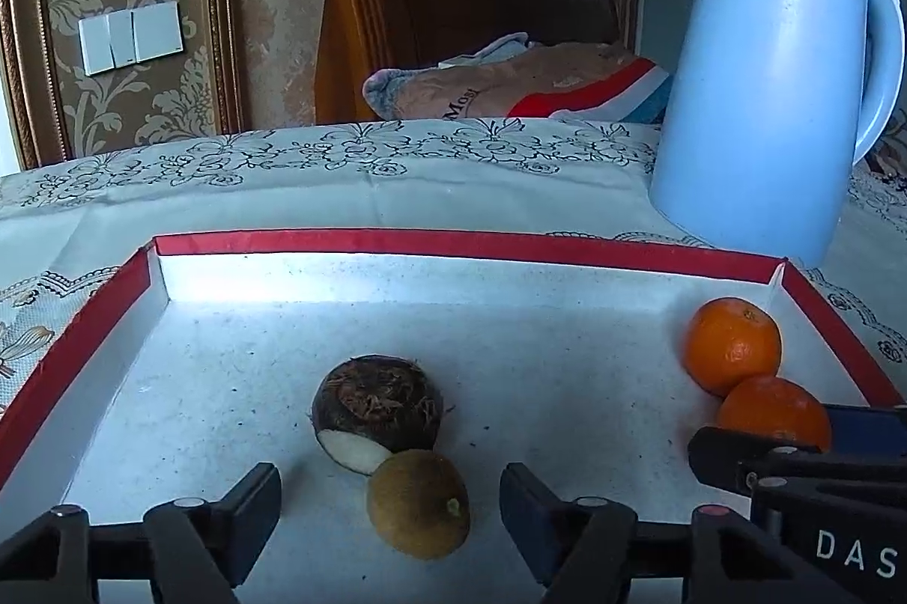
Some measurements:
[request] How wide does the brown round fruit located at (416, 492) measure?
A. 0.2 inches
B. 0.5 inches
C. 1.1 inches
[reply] C
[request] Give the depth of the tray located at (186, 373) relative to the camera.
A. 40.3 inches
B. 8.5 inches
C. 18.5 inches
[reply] B
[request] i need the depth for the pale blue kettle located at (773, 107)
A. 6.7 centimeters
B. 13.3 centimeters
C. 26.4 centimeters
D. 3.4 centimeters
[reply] C
